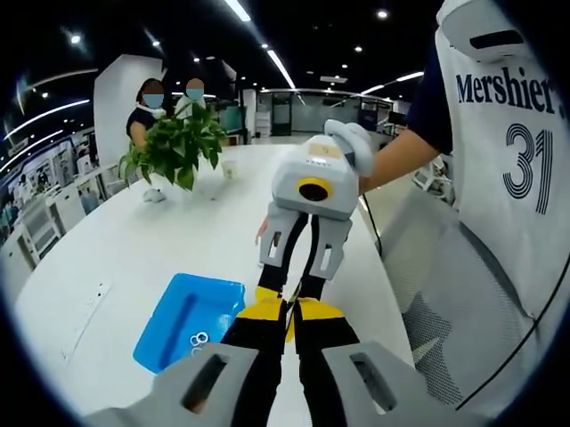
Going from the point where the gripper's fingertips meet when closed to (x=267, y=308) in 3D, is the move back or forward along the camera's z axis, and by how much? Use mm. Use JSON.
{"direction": "back", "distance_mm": 20}

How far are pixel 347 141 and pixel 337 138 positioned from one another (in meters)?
0.01

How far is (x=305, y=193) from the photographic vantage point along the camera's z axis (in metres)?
0.15

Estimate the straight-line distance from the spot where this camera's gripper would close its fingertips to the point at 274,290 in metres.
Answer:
0.04

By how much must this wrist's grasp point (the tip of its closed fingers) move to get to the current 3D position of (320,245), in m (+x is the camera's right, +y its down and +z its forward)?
(0.027, -0.029, 0.057)

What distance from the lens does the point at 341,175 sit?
0.434 ft

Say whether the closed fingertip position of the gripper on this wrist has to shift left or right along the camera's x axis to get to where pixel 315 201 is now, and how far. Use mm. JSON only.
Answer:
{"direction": "right", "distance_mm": 20}

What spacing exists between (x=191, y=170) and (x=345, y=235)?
0.51 m

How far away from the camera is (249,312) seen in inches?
3.42

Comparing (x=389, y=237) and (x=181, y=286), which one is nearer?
(x=181, y=286)

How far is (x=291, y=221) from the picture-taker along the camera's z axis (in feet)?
0.60

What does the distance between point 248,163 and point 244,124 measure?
86.1cm

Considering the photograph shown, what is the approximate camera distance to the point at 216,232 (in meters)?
0.45

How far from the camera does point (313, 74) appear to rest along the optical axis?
4.24 m

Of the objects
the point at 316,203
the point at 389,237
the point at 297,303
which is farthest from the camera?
the point at 389,237

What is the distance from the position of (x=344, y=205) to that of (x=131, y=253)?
0.50m

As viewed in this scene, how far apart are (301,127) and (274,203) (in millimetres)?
6353

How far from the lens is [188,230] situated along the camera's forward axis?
450mm

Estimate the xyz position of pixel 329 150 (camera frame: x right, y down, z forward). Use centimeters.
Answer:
(3.3, -5.0, 13.9)

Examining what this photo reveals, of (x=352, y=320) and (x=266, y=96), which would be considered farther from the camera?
(x=266, y=96)

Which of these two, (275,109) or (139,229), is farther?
(275,109)

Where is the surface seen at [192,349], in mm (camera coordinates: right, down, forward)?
(-134, 191, 187)

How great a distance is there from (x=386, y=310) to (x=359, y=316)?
0.05m

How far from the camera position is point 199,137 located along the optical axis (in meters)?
0.50

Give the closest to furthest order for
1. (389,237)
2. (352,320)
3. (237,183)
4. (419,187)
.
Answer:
(352,320) < (389,237) < (237,183) < (419,187)

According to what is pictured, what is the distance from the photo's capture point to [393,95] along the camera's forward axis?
4.52m

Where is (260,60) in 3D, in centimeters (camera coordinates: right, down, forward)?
(-65.7, -370.9, 335.8)
